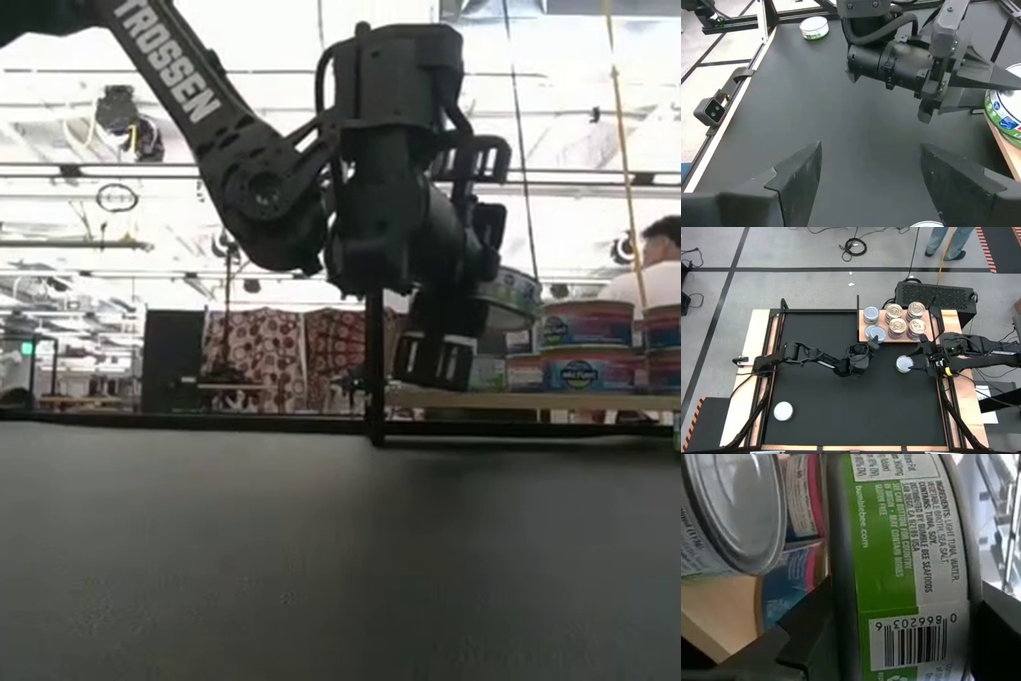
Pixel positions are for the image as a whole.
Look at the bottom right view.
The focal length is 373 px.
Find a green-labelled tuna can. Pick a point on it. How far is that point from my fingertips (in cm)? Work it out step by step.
Where the fingertips would meet: at (898, 595), depth ≈ 11.0 cm
Green-labelled tuna can: at (902, 572), depth ≈ 8.4 cm
Ahead = object depth − fingertip depth = 8.4 − 11.0 = -2.6 cm
Right of the fingertips ≈ -0.1 cm
Down from the fingertips ≈ -1.0 cm
Distance = √(ahead² + right² + down²) = √((-2.6)² + (-0.1)² + (-1.0)²) = 2.8 cm
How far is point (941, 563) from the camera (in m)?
0.085
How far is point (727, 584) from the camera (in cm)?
19.8
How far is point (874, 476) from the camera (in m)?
0.091
